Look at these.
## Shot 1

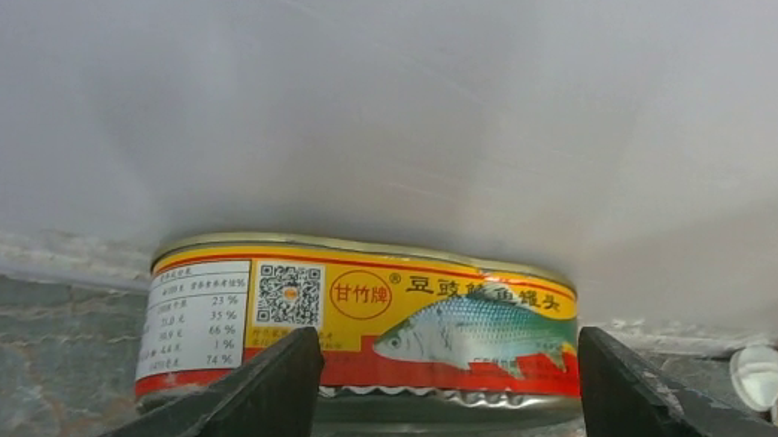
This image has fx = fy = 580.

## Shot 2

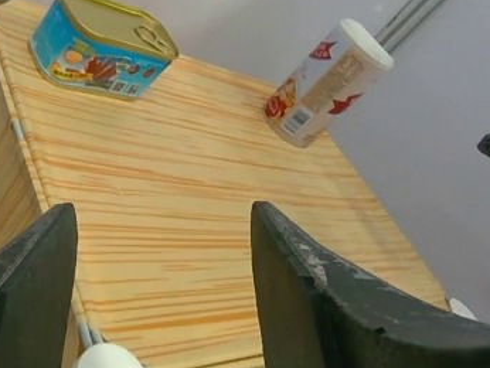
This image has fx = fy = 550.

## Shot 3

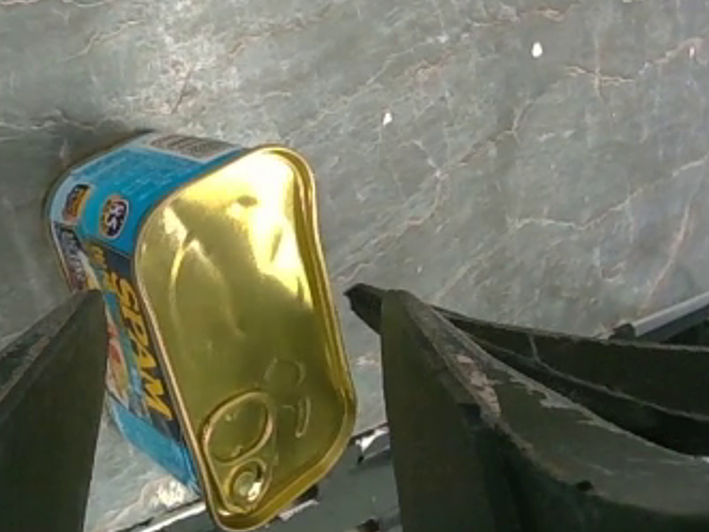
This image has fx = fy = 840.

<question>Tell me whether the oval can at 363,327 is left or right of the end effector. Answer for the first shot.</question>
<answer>With the gripper as reference, the oval can at 363,327 sits to the left.</answer>
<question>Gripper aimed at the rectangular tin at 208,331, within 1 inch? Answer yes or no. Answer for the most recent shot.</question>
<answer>No.</answer>
